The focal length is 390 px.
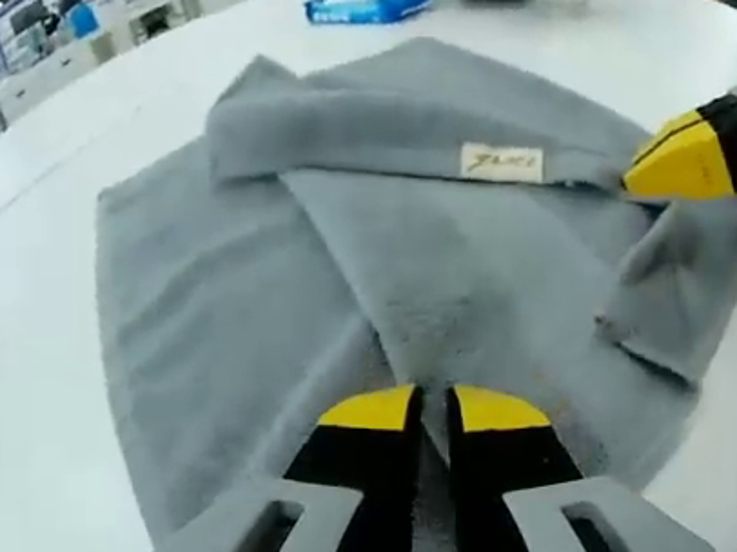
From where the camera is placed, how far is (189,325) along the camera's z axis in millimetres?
162

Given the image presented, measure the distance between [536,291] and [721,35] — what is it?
0.835 metres

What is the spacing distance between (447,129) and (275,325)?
0.131 meters

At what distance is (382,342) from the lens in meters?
0.137

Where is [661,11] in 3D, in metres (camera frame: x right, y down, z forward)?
(0.608, -0.549, 0.487)

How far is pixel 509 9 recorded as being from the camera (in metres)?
0.452

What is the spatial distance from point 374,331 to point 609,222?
0.114 m

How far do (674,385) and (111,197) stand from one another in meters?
0.367

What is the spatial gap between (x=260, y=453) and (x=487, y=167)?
0.166 m

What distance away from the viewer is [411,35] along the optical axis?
15.40 inches

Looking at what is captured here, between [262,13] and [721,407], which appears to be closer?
[721,407]

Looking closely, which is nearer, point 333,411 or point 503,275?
point 333,411

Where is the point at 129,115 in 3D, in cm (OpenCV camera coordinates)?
(-30.3, -18.1, 37.8)

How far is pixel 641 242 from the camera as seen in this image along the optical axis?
135 millimetres

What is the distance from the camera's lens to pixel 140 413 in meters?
0.140

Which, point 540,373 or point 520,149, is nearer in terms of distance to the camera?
point 540,373

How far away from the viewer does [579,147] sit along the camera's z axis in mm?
184

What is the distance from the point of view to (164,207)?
8.69 inches

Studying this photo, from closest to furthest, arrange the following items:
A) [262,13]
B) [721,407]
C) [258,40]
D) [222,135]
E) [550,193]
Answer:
1. [721,407]
2. [550,193]
3. [222,135]
4. [258,40]
5. [262,13]

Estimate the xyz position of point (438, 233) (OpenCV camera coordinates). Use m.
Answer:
(0.029, -0.018, 0.160)

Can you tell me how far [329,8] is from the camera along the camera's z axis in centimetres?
44.3

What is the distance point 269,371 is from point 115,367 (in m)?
0.089

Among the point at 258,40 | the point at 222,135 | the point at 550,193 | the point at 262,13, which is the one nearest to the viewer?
the point at 550,193
